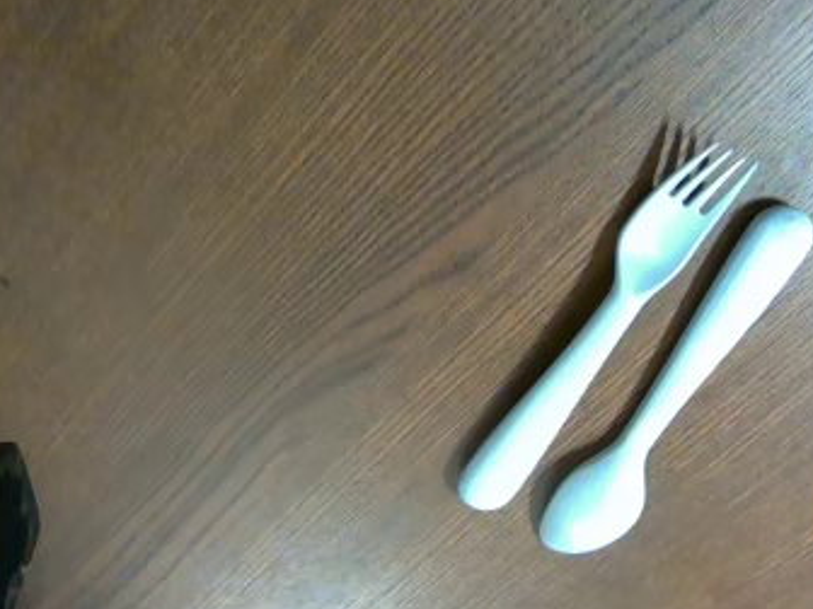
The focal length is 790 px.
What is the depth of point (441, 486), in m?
0.299
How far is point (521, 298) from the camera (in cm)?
27.0
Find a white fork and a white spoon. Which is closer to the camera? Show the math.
White fork: at (664, 235), depth: about 25.5 cm
White spoon: at (598, 496), depth: about 29.1 cm
Comparison: 25.5 < 29.1
Answer: white fork
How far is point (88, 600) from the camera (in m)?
0.320
